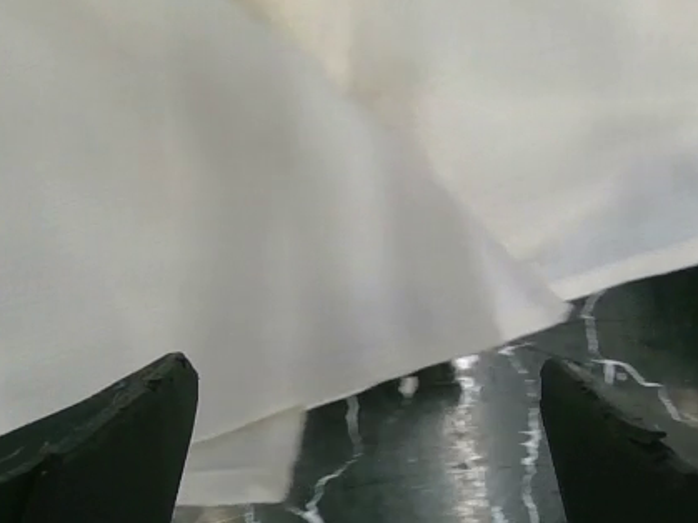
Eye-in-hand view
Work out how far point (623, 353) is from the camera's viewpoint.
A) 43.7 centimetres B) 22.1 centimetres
B)
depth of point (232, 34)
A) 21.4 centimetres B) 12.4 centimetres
A)
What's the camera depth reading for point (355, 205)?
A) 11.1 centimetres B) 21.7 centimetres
B)
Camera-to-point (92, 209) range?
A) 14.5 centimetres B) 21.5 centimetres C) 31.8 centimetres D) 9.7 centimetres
B)
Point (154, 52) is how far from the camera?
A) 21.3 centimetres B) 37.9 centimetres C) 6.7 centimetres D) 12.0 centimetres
A)
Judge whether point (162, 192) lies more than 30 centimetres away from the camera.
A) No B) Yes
A)
